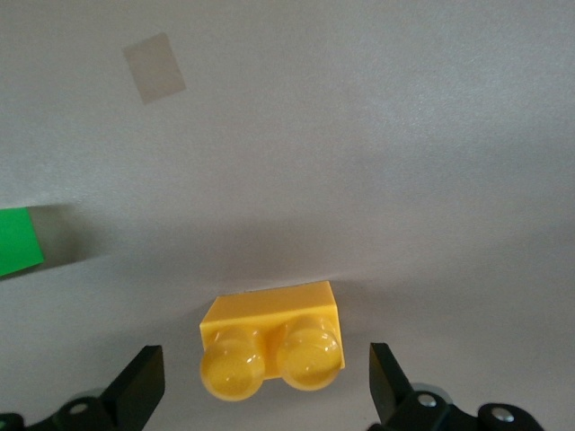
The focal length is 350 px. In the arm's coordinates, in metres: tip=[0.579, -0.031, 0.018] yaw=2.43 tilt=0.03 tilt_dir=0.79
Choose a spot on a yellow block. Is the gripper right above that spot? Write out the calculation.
Yellow block: pixel (274, 332)
Where the gripper would land: (268, 350)
Offset right in the image ≈ 0.004 m
Offset up in the image ≈ 0.012 m
Image right, in the arm's axes = (cos(yaw), sin(yaw)) = (cos(2.43), sin(2.43)) = (-0.757, 0.653)
Image up, in the arm's axes = (-sin(yaw), cos(yaw)) = (-0.653, -0.757)
Move = offset right * image right + offset up * image up = 0.004 * (-0.757, 0.653) + 0.012 * (-0.653, -0.757) = (-0.011, -0.006) m
Goal = tip + move = (0.579, -0.031) + (-0.011, -0.006) = (0.568, -0.037) m
Distance to move = sqrt((-0.011)^2 + (-0.006)^2) = 0.013 m
Lined up (within 0.02 m)? 0.013 < 0.02, so yes
